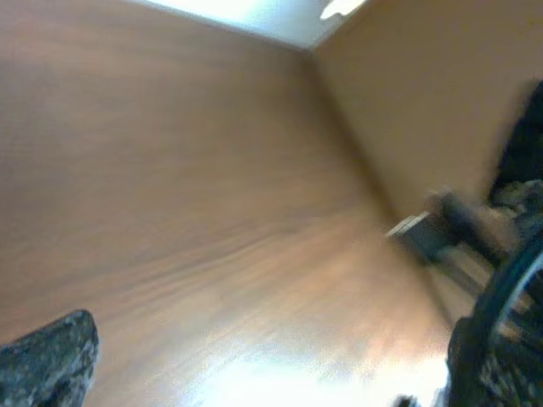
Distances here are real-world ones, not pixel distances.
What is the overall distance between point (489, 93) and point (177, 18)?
2.086ft

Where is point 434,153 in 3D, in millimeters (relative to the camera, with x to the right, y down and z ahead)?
(377, -116, 837)

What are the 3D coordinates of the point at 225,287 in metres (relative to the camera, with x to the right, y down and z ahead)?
(-0.054, 0.100, 0.436)

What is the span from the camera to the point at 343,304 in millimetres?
585

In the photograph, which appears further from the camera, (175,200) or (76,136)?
(175,200)

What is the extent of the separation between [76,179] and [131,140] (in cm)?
8.9

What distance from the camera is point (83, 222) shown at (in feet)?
1.15

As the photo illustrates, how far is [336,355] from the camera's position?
0.52 m

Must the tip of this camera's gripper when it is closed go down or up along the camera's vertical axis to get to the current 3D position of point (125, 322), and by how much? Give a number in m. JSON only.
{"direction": "down", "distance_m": 0.076}

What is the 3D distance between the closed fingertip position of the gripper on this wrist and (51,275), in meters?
0.29

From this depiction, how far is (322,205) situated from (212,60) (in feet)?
1.04

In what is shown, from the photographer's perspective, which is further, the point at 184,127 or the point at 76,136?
the point at 184,127

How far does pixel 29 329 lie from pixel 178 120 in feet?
1.01

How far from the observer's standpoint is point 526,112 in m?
0.18

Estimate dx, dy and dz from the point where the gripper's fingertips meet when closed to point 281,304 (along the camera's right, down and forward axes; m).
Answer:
(0.011, 0.100, 0.392)

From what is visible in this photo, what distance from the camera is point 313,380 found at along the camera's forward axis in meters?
0.47

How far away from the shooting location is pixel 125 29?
0.51 metres

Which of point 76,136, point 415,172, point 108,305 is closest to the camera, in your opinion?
point 108,305

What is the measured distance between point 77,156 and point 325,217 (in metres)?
0.41

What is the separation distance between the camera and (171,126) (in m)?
0.49

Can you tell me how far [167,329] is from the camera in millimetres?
364

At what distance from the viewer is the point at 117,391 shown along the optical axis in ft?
1.01

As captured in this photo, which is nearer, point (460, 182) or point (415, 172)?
point (460, 182)

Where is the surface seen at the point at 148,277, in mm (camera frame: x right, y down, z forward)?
(-124, 75, 373)

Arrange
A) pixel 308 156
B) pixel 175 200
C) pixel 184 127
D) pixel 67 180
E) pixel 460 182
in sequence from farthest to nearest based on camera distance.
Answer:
pixel 460 182
pixel 308 156
pixel 184 127
pixel 175 200
pixel 67 180

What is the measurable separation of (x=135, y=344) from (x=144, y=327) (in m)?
0.02

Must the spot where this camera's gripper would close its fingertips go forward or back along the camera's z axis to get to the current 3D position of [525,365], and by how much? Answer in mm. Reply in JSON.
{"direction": "back", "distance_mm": 27}
